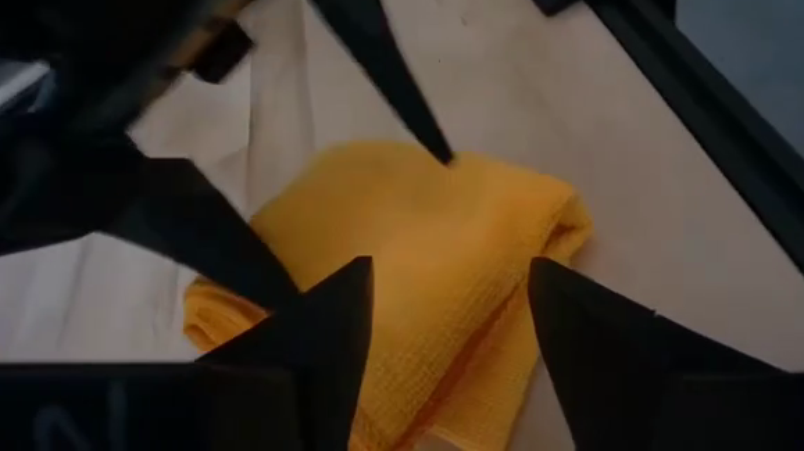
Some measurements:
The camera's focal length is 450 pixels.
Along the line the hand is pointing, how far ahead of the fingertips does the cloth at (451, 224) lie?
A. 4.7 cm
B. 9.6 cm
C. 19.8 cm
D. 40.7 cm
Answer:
A
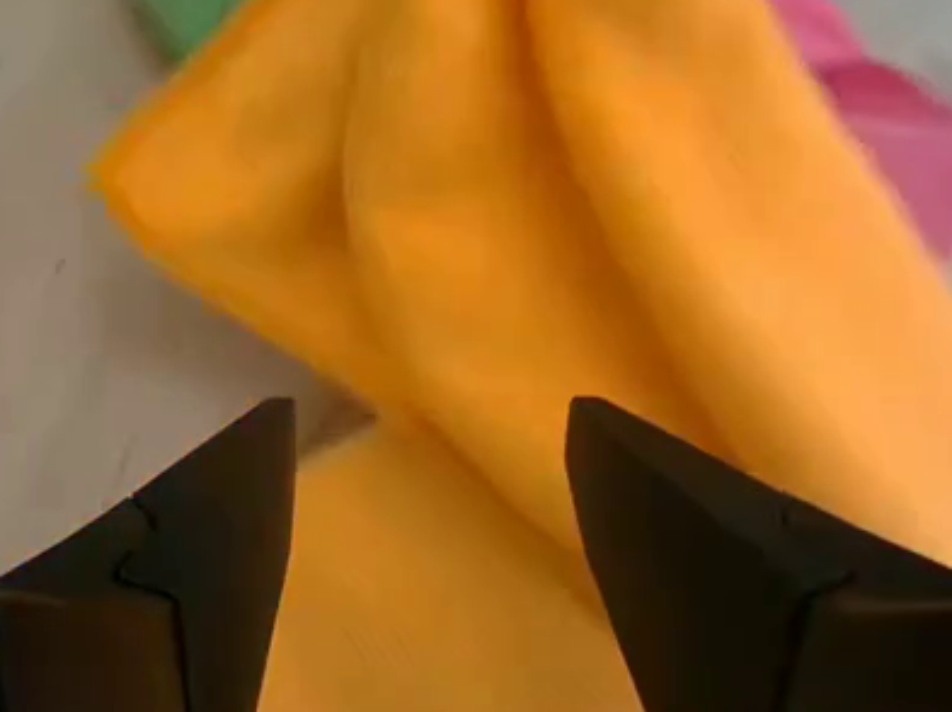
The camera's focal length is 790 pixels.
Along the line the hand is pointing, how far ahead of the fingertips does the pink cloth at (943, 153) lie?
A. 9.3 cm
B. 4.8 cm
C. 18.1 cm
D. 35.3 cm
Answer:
C
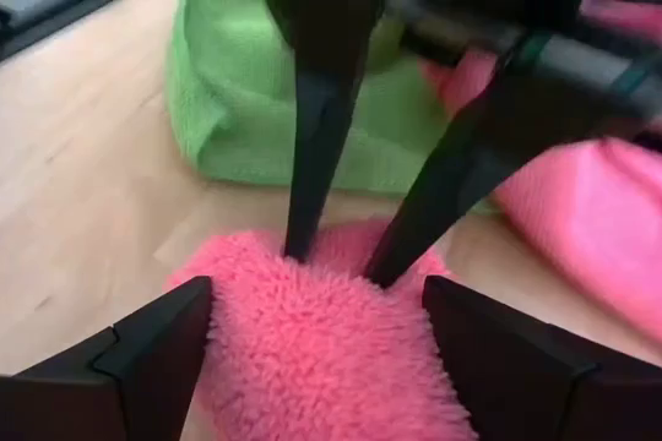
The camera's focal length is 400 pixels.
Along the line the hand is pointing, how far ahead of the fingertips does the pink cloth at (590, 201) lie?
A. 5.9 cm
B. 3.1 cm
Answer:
A
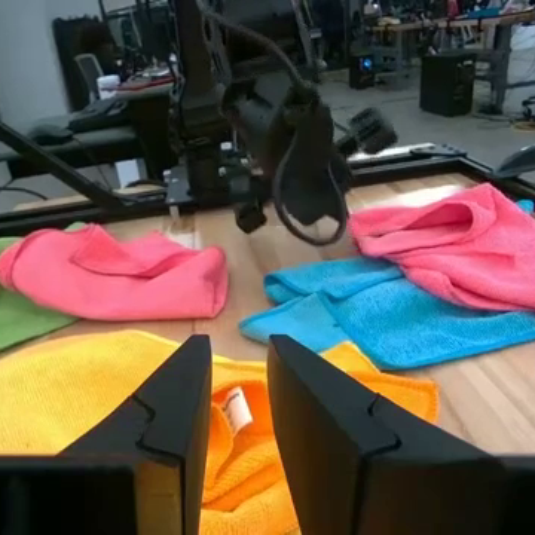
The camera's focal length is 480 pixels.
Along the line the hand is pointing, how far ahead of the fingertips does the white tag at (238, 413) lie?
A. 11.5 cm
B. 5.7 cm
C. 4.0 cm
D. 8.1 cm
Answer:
A
